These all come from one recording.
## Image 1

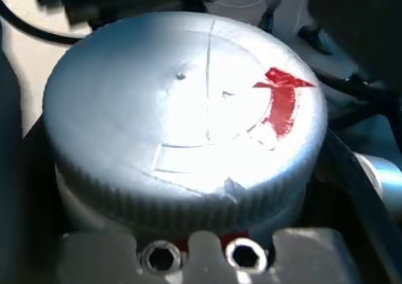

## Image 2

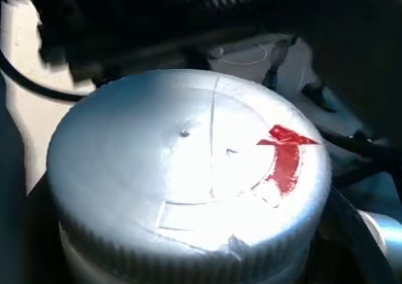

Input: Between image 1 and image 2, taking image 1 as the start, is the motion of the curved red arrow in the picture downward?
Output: Yes
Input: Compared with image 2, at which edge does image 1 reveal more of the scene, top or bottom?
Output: Bottom
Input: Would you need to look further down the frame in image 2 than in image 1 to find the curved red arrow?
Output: Yes
